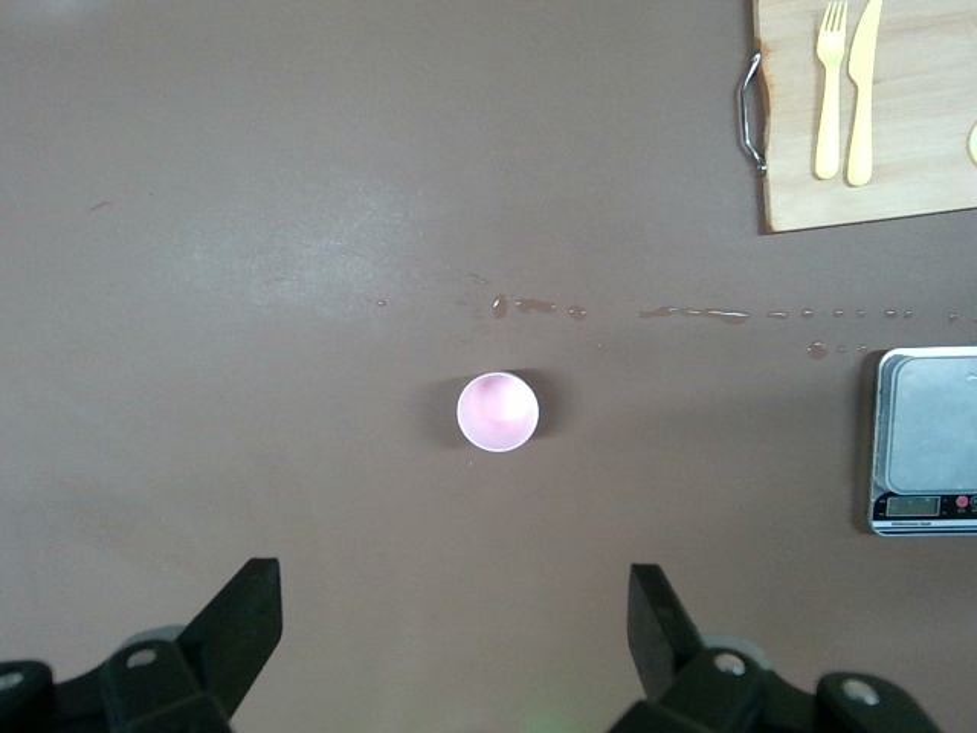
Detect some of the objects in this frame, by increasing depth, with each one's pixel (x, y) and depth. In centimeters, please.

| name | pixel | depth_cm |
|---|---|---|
| yellow fork | [831, 41] | 57.0 |
| yellow knife | [863, 51] | 57.1 |
| wooden cutting board | [925, 77] | 57.4 |
| digital kitchen scale | [924, 480] | 60.3 |
| pink cup | [496, 413] | 64.5 |

